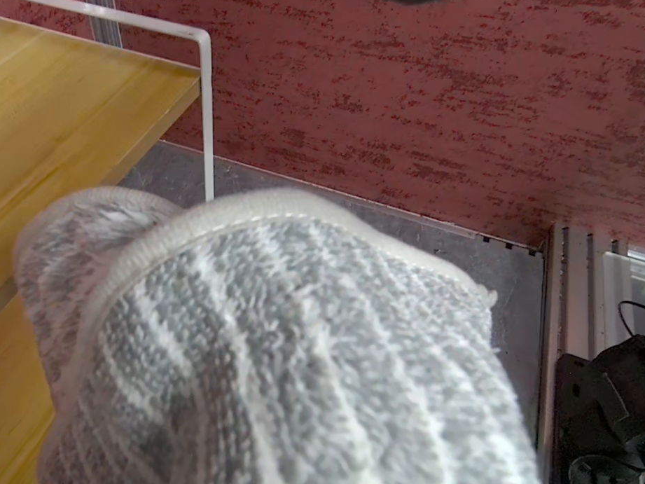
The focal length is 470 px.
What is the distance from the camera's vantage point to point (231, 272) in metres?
0.08

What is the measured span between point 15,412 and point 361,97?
59.2cm

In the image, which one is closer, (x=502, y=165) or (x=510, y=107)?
(x=510, y=107)

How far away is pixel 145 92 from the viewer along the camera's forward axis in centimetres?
29.2

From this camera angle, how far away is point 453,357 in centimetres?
7.8

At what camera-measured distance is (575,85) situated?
0.65 meters

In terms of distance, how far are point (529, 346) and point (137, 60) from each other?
53.4 cm

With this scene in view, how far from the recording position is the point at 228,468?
61mm

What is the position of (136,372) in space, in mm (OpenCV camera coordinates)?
(-32, 21, 76)

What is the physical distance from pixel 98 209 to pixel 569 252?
727mm

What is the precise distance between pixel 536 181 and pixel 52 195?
666 mm

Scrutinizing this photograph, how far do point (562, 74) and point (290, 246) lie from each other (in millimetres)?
651

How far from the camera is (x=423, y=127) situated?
2.397 feet

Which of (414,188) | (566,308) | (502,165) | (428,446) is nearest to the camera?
(428,446)

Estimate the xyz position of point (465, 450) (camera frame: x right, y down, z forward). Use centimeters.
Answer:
(1.8, 2.7, 6.9)

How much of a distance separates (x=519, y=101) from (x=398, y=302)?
656 mm

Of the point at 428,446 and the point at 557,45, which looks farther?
the point at 557,45

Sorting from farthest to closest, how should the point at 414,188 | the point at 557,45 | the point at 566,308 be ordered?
the point at 414,188, the point at 566,308, the point at 557,45

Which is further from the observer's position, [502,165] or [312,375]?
[502,165]

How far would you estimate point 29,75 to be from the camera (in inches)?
11.47

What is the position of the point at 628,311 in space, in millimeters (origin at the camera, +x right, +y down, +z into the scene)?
(359, 83, 685)

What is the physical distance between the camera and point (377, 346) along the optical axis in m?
0.07

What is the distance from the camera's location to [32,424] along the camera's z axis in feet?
0.99
